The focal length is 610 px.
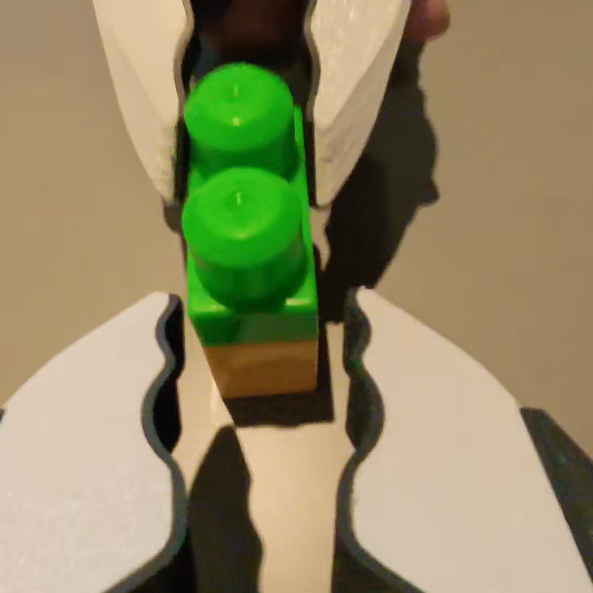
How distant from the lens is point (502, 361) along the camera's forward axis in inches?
7.77

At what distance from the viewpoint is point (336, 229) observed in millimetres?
224

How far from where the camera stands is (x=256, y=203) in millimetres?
134

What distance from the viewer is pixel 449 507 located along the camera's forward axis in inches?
3.04

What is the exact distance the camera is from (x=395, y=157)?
0.788ft

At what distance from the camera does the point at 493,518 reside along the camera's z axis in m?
0.08
